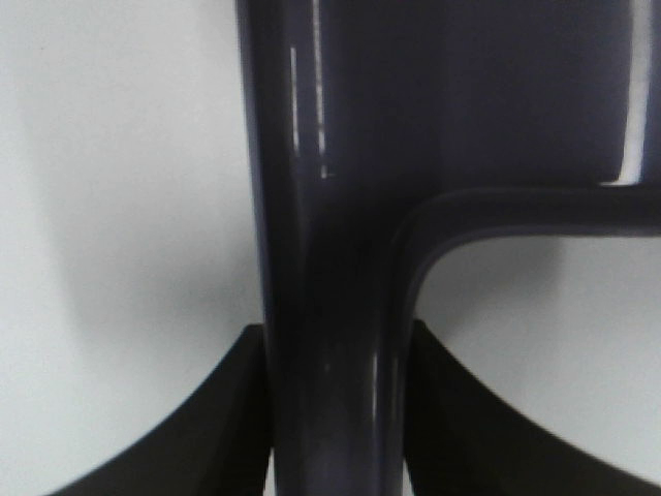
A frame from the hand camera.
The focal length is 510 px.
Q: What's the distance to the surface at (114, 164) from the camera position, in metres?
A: 0.125 metres.
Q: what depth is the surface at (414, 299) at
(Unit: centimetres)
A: 13.3 centimetres.
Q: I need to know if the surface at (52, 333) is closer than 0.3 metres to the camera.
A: Yes.
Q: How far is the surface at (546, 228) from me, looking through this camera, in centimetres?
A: 12.7 centimetres.
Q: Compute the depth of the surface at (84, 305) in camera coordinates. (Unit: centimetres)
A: 14.1 centimetres.
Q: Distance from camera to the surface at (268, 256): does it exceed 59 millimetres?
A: Yes.
